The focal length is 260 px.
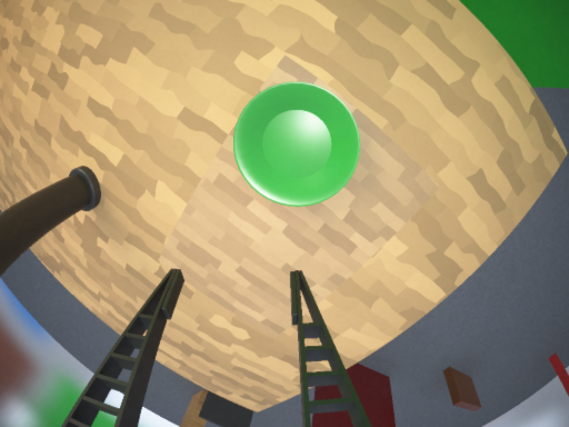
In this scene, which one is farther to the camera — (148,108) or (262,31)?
(148,108)

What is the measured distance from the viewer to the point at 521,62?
1.194ft

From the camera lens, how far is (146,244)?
1.432 feet

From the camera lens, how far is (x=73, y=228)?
0.462m

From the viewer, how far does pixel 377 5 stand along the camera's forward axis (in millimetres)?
239

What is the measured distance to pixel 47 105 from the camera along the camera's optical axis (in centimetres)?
35.0

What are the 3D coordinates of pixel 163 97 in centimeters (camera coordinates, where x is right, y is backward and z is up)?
(-17.7, -32.5, 17.1)

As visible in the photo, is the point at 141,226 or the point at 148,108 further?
the point at 141,226

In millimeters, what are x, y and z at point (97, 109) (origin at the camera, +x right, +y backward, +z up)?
(-327, -344, 182)

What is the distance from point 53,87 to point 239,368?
2.517 ft

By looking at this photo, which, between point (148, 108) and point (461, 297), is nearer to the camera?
point (148, 108)

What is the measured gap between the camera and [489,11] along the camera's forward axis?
12.37 inches

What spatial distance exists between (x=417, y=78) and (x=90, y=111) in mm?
523

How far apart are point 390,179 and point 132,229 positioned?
447 mm

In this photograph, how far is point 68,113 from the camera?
353 millimetres

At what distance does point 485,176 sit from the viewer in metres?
0.302

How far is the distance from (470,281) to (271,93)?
1.503m
